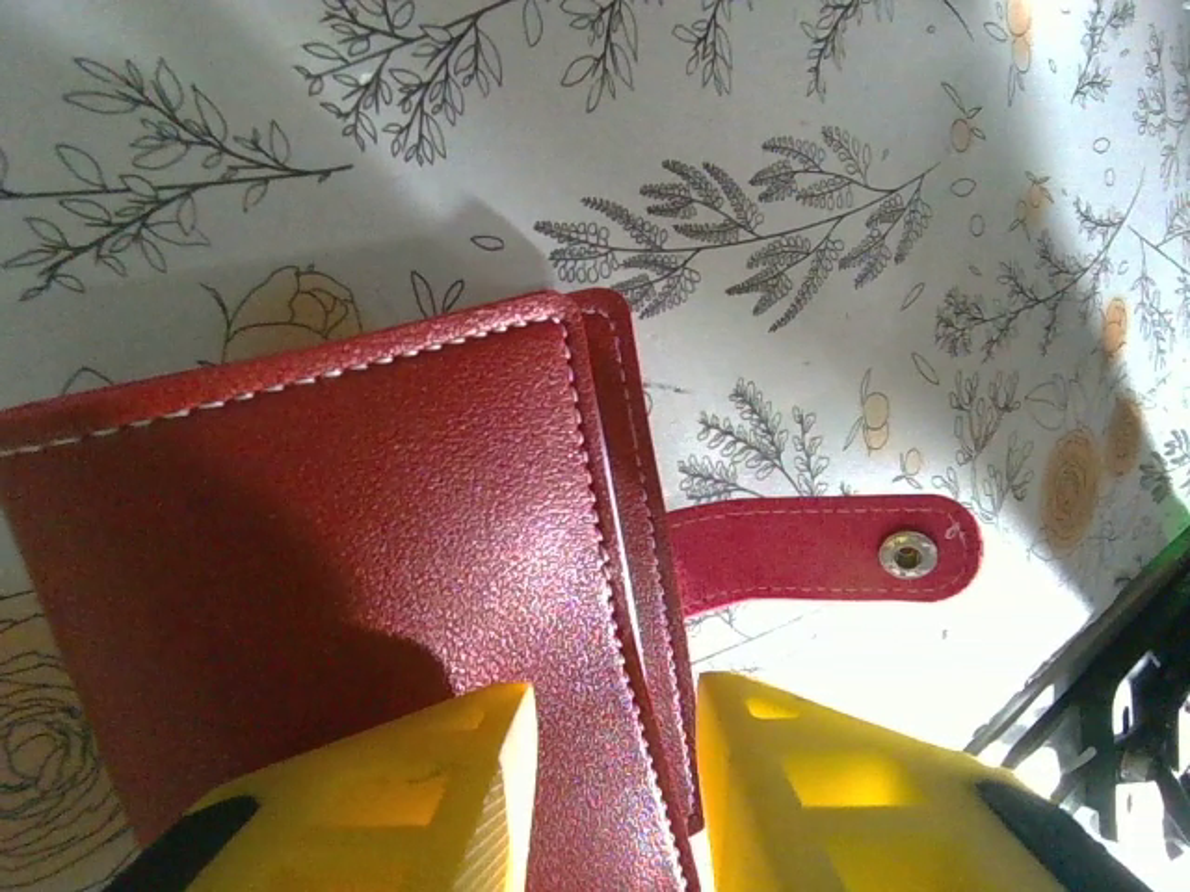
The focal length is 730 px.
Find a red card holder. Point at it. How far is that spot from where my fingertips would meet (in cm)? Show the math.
Where the fingertips would meet: pixel (615, 712), depth ≈ 9.4 cm
Red card holder: pixel (290, 549), depth ≈ 8.0 cm
Ahead = object depth - fingertip depth = 8.0 - 9.4 = -1.4 cm
Right of the fingertips ≈ -3.6 cm
Down from the fingertips ≈ -2.3 cm
Distance = sqrt(ahead^2 + right^2 + down^2) = sqrt((-1.4)^2 + (-3.6)^2 + (-2.3)^2) = 4.5 cm
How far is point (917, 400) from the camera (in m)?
0.176
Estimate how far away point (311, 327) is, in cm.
9.6
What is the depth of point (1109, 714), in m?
0.250
